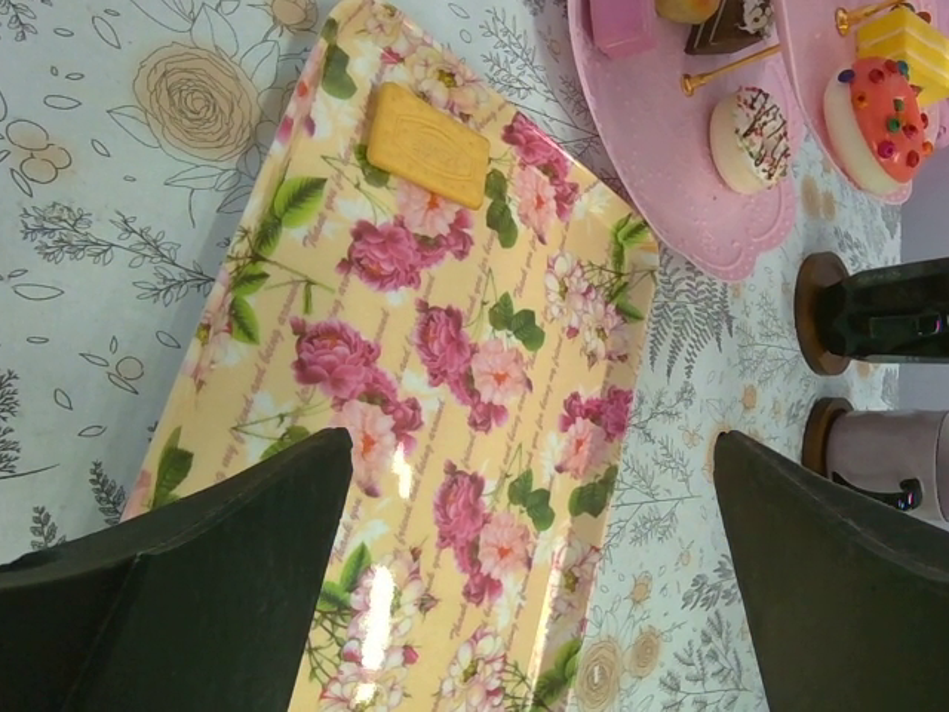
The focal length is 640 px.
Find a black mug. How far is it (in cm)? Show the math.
Pixel: (903, 312)
Edges: (903, 264), (903, 362)
Apparent size = 362 - 264 = 98 px
Real size ≈ 7.5 cm
Distance = focal length * real size / apparent size = 640 * 7.5 / 98 = 49.0 cm
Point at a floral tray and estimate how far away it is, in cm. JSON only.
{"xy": [420, 322], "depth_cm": 26.7}
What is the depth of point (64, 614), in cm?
6.1
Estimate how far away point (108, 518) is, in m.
0.19
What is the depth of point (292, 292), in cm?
23.1
